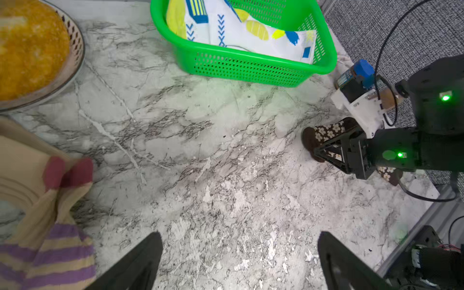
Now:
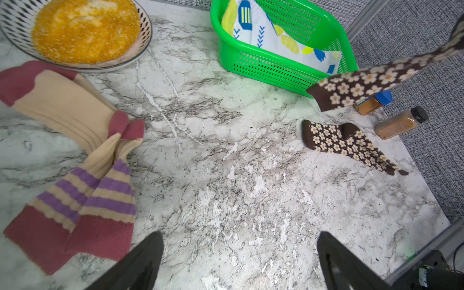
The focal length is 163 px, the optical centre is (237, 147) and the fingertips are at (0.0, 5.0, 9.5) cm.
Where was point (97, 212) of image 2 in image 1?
out of view
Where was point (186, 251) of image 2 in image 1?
out of view
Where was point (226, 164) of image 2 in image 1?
[199, 186]
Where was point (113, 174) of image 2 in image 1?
[52, 243]
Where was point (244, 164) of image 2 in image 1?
[221, 180]
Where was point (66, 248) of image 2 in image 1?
out of view
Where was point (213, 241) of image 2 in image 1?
[194, 277]
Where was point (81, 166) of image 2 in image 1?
[10, 242]
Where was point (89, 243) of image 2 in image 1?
out of view
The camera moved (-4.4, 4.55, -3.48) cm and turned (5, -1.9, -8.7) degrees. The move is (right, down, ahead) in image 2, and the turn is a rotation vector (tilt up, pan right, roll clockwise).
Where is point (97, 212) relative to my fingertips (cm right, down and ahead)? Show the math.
In image 1: out of view, so can't triangulate
Depth by eye ≈ 18.5 cm
Right of the camera ≈ -15.9 cm
Down from the camera ≈ 6.9 cm
From the fingertips = (right, down, depth) - fingertips = (-15.9, 6.9, 18.5) - (0.0, 5.0, 9.5) = (-15.9, 1.9, 9.0) cm
Would closing now pinch that exact spot? no
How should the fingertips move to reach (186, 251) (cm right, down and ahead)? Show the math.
In image 1: out of view, so can't triangulate
Depth by eye ≈ 23.8 cm
Right of the camera ≈ -7.5 cm
Down from the camera ≈ 14.3 cm
From the fingertips = (right, down, depth) - fingertips = (-7.5, 14.3, 23.8) - (0.0, 5.0, 9.5) = (-7.5, 9.3, 14.3) cm
Would closing now pinch that exact spot? no
